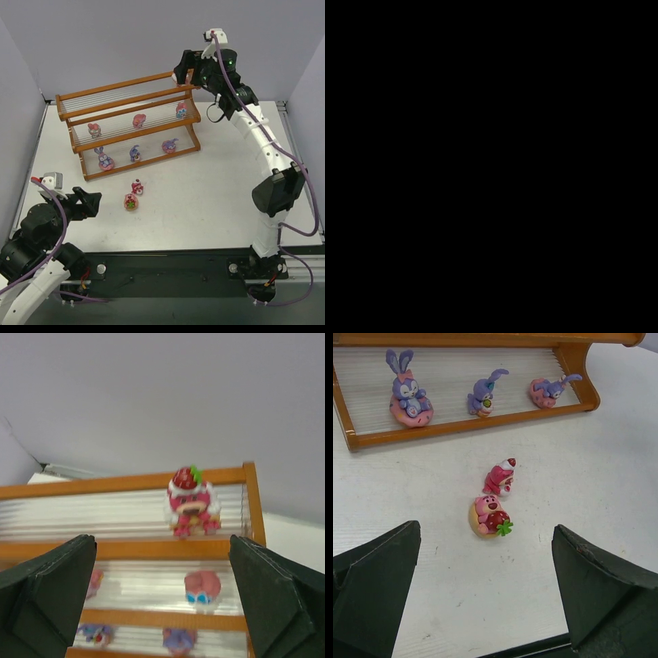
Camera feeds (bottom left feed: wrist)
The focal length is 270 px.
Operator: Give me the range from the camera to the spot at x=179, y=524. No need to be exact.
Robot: 25 centimeters
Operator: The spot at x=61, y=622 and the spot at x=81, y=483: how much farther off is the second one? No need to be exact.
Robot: 23 centimeters
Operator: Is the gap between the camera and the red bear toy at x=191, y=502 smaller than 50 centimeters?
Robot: yes
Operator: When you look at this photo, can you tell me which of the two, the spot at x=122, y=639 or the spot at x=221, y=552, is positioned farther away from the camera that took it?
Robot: the spot at x=122, y=639
